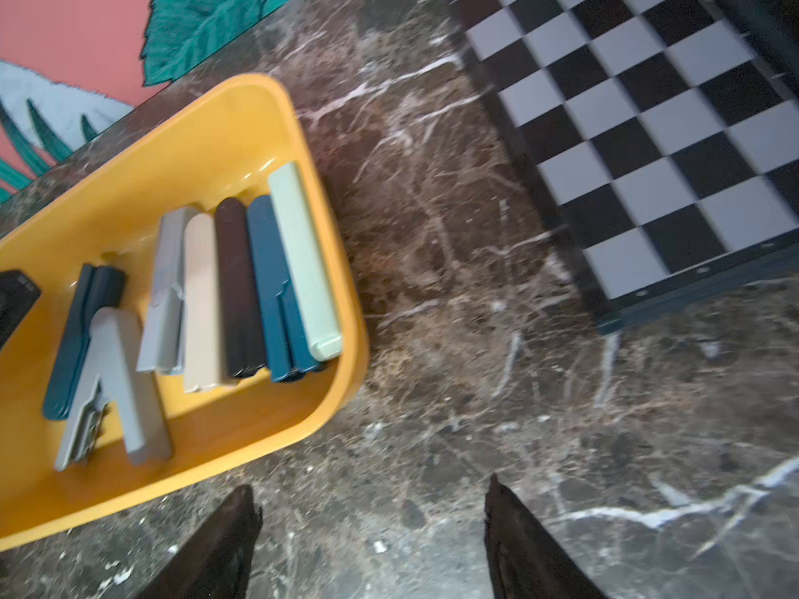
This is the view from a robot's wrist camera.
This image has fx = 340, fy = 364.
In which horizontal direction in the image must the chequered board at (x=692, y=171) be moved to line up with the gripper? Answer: left
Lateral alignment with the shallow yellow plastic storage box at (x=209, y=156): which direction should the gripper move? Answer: left
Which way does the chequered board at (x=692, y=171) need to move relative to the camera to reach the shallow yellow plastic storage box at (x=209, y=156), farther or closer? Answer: farther
